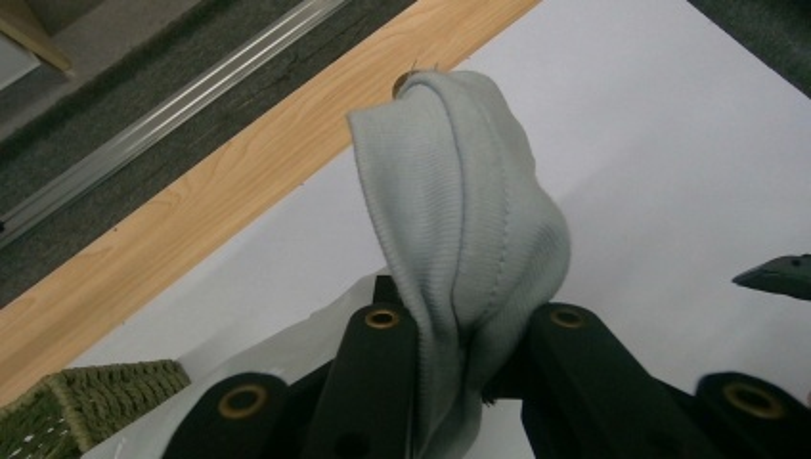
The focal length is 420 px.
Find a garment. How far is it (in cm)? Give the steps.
Position in the image: (469, 222)
Edges: (393, 274), (567, 238)
Apparent size = √((567 - 393)² + (274 - 238)²) = 178 px
Actual size ≈ 3.5 cm
Distance from the camera = focal length · actual size / apparent size = 420 · 3.5 / 178 = 8.3 cm
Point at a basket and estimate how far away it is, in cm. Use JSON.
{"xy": [83, 404], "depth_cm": 24.4}
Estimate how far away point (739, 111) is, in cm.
36.7
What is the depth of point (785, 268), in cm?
15.9
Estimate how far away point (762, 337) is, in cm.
32.3
